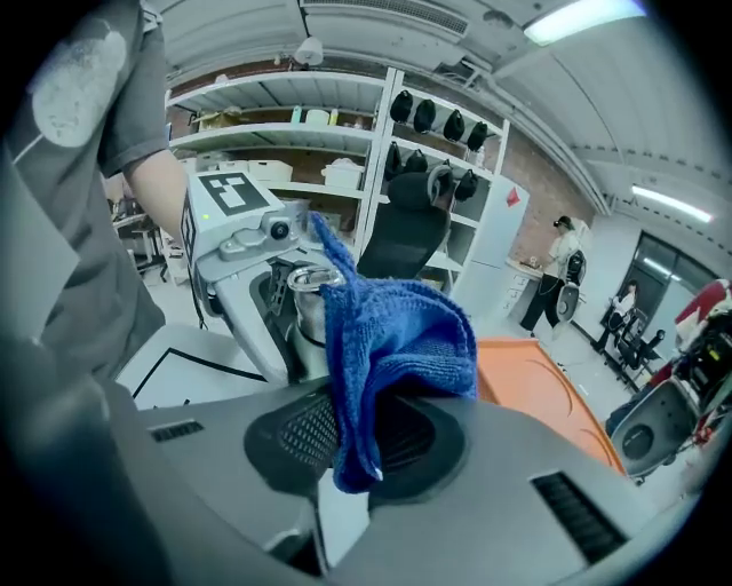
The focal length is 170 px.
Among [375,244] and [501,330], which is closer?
[375,244]

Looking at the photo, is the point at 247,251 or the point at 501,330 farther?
the point at 501,330

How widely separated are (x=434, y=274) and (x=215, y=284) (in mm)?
1770

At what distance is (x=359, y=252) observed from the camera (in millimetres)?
1361

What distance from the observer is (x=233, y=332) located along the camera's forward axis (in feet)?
0.34

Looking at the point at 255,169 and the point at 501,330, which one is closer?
the point at 255,169

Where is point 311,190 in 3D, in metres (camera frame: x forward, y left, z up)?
(1.115, 0.378, 0.719)

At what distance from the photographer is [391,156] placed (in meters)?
0.99

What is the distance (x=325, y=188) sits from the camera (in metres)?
1.13

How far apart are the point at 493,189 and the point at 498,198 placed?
12.6 centimetres

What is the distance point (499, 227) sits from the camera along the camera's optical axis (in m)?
1.34

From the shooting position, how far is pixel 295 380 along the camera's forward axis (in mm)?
97

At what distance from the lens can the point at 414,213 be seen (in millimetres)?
560

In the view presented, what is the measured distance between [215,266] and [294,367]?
98 millimetres

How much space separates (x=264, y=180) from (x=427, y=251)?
1.28 meters

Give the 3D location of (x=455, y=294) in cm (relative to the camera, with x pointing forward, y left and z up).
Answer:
(166.9, -93.8, -3.8)

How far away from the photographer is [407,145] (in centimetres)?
98.2
